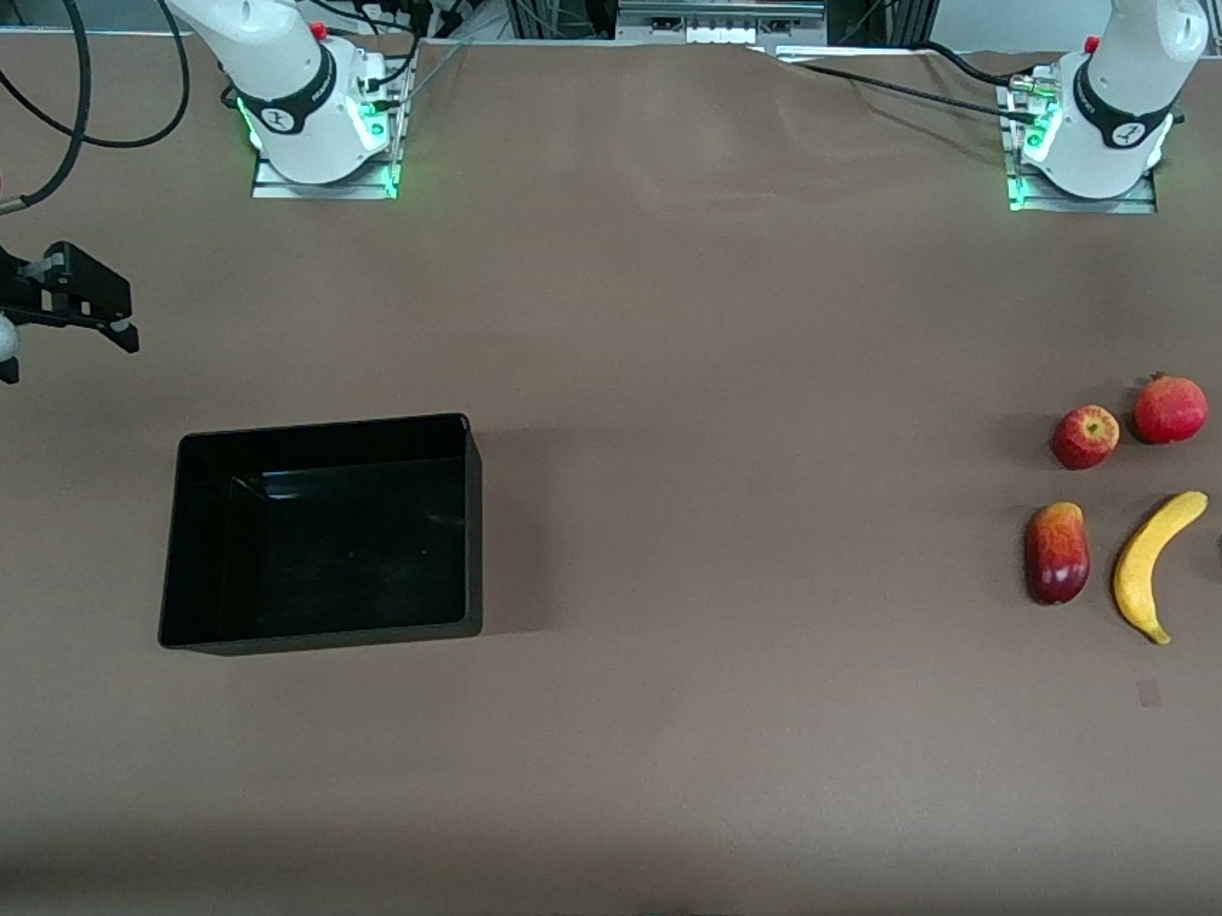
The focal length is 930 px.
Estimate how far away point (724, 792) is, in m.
1.011
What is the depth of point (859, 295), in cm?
120.9
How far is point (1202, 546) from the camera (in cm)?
110.0
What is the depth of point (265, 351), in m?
1.185
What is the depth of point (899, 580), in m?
1.087
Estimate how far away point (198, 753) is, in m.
1.025
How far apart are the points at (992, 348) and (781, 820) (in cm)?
63.6
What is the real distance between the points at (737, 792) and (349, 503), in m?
0.565
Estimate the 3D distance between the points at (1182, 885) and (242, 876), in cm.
98.8
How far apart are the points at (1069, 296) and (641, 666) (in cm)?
72.5
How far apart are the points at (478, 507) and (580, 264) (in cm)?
36.0
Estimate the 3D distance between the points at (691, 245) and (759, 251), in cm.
8.8
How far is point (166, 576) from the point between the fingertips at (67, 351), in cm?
36.1
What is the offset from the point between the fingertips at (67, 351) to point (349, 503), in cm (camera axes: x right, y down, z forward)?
6.0, 10.9, 40.9
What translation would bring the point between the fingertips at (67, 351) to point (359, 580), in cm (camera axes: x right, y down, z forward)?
8.2, 19.9, 38.1
